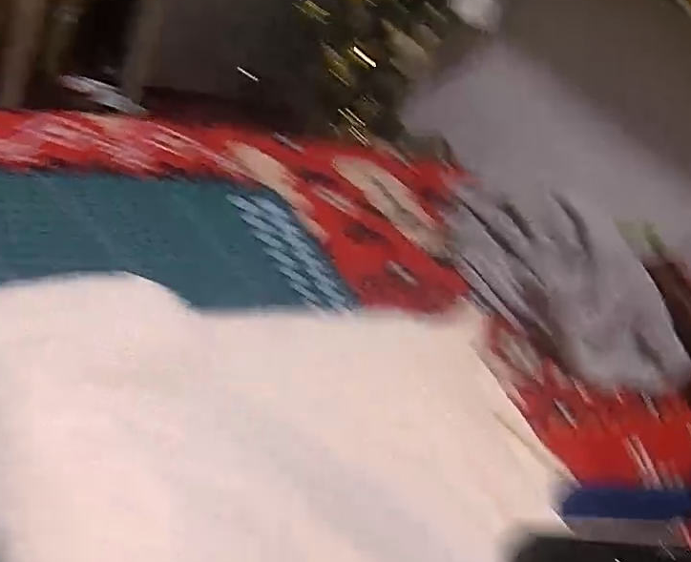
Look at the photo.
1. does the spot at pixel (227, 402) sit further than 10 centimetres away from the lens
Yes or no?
yes
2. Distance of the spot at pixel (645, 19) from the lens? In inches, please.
48.6 inches
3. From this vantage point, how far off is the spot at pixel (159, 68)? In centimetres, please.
175.8 centimetres
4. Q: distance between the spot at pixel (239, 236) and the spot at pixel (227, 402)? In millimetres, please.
162 millimetres
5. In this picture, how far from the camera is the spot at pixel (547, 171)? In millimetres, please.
1464 millimetres
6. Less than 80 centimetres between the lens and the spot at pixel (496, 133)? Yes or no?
no
